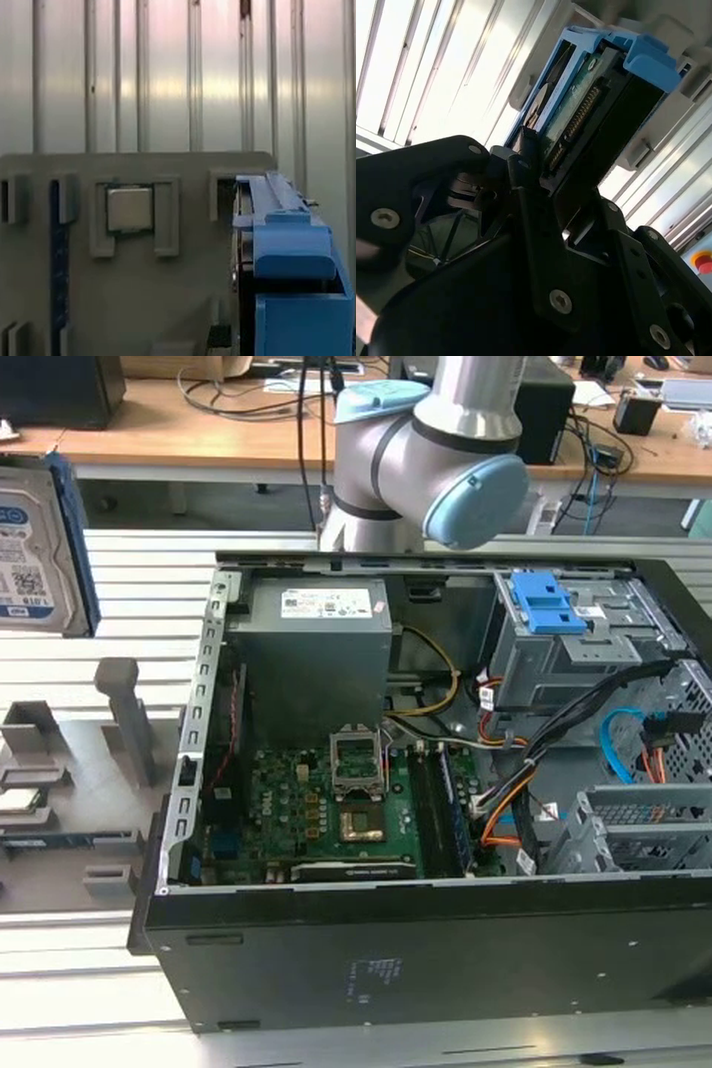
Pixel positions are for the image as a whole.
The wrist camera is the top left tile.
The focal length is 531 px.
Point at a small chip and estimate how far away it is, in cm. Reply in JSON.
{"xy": [132, 209], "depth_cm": 38.7}
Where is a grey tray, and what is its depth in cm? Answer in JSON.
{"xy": [135, 326], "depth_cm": 39.3}
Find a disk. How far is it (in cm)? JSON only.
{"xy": [292, 313], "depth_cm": 11.0}
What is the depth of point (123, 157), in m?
0.396
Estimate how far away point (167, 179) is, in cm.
39.0
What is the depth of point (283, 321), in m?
0.110
